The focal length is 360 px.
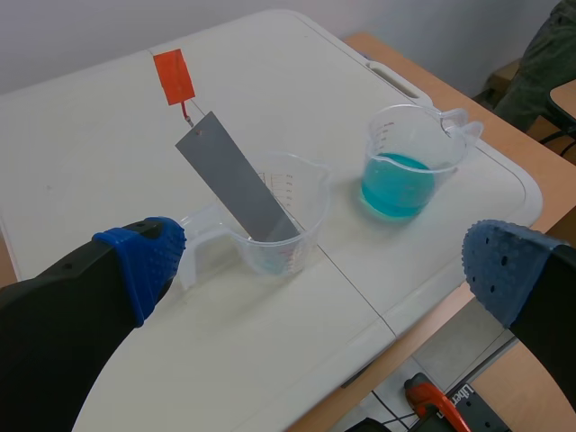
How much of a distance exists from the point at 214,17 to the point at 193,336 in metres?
0.687

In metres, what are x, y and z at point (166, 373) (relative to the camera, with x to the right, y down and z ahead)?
(-0.100, 0.122, 0.285)

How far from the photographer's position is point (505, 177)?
1.403 feet

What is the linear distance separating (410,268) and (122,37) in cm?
66.0

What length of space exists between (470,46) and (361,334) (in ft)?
4.405

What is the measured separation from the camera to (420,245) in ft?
1.202

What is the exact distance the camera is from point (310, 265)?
0.347m

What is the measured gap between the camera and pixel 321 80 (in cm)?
51.9

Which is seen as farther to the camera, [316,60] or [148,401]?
[316,60]

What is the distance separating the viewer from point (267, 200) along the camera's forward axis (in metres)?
0.328

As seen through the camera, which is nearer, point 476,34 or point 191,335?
point 191,335

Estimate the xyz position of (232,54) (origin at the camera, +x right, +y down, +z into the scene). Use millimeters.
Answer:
(-90, -262, 547)

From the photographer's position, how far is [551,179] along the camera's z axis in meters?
0.675

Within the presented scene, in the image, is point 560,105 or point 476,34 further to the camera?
point 476,34

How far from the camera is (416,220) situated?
38.3 cm

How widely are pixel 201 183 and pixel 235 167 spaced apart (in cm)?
11.2

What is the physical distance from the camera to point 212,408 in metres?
0.271

